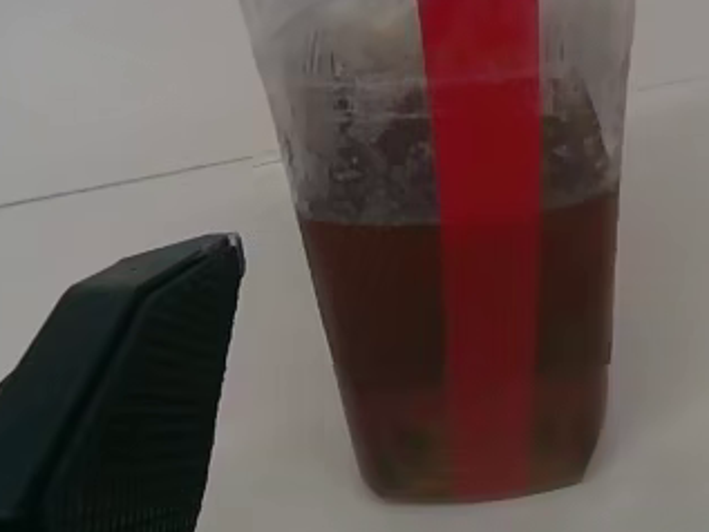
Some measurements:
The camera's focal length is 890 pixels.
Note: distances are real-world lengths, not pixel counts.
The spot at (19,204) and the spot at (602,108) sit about 0.175m from each other.
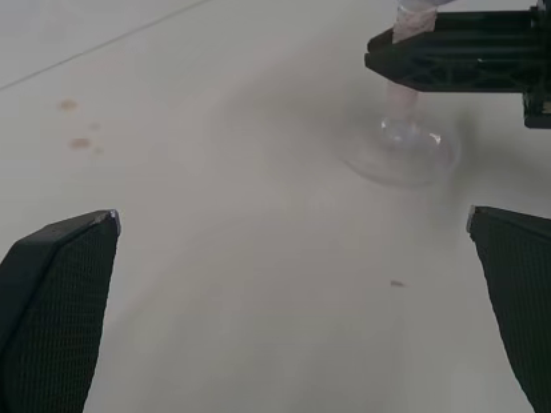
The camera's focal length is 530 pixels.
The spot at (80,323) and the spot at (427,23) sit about 0.197m from each other.
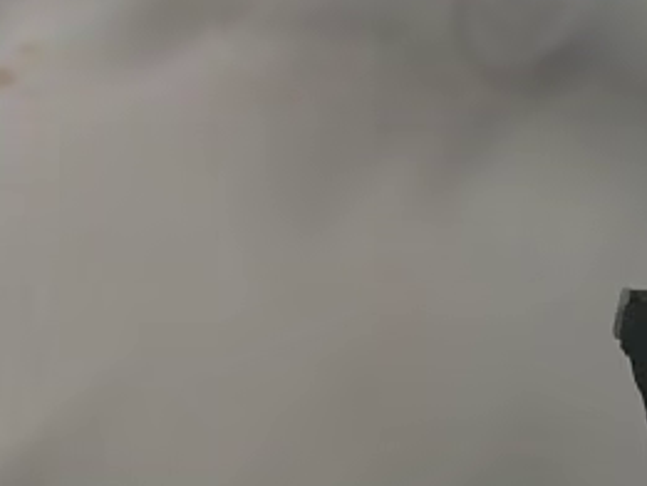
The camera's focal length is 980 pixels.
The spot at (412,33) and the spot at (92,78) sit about 0.096m from each other.
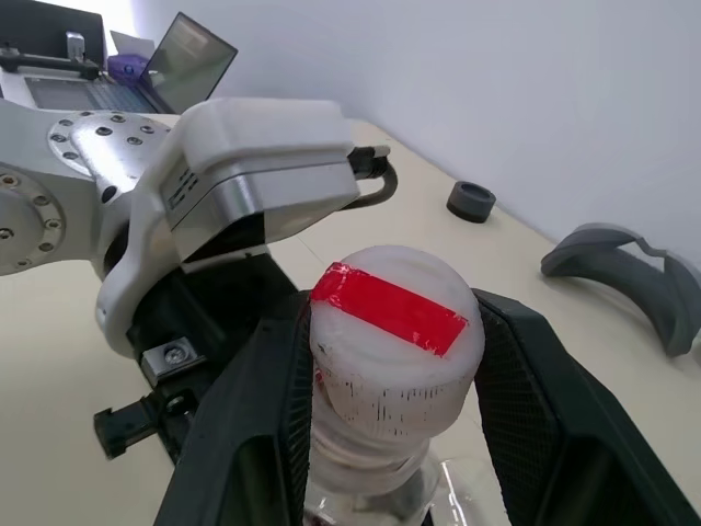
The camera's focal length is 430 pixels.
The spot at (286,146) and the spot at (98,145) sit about 0.108m from each other.
